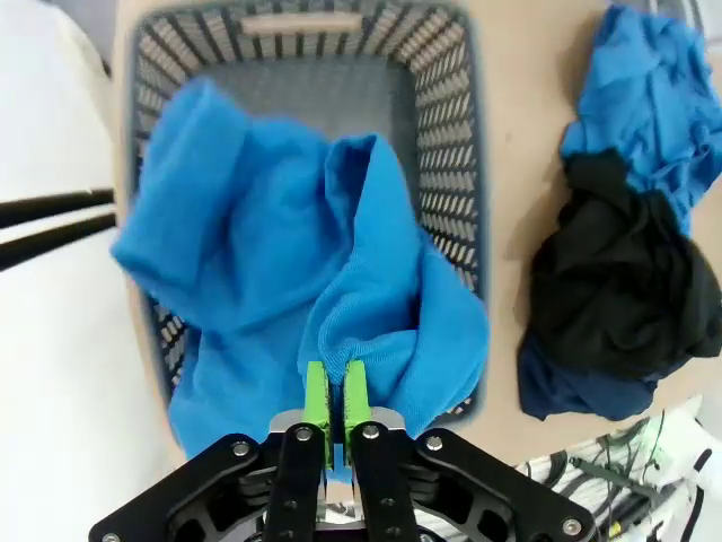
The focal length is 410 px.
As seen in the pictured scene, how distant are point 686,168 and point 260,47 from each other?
0.48 meters

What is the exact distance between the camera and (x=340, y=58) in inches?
12.73

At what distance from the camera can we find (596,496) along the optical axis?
75.5 centimetres

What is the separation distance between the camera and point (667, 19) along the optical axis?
1.042 feet

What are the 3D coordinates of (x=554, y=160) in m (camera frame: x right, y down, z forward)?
(0.201, -0.118, 0.383)

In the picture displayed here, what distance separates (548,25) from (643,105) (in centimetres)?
13.2

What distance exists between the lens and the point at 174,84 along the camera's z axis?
27.4 centimetres

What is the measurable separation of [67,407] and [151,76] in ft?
1.65

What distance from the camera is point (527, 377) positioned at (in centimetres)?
42.1

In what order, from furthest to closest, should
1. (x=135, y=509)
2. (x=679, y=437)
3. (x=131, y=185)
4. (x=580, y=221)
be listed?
(x=679, y=437), (x=580, y=221), (x=131, y=185), (x=135, y=509)

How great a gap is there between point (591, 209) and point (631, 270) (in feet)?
0.25

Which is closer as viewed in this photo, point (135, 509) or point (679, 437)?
point (135, 509)

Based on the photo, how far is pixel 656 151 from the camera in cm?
37.2

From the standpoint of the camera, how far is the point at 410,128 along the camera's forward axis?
347 mm

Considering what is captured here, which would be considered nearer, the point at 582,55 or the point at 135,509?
the point at 135,509

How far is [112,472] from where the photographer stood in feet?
1.73

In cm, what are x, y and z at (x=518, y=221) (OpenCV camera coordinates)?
(15.9, -5.3, 39.1)
